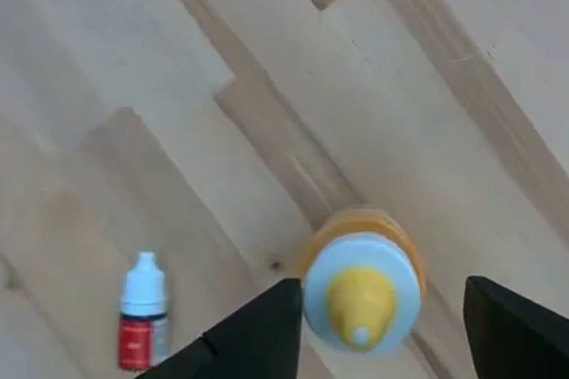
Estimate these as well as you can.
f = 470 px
1. Which way, left or right, would the yellow cap at x=362, y=291 travel in the picture if someone kicked it straight at the white cap at x=145, y=280?
A: right
B: left
B
2. Assuming they are the same real size, which would fill more of this camera's frame, the white cap at x=145, y=280 or the yellow cap at x=362, y=291?
A: the white cap
B: the yellow cap
B
3. If the white cap at x=145, y=280 were moved to exactly where the yellow cap at x=362, y=291 is, would it look bigger in the photo?
A: no
B: yes
B
4. A vertical line starts at the photo's centre and slides sideways. To cross the white cap at x=145, y=280 before reaching a side edge, which way should it slide, left or right?
A: right
B: left
B
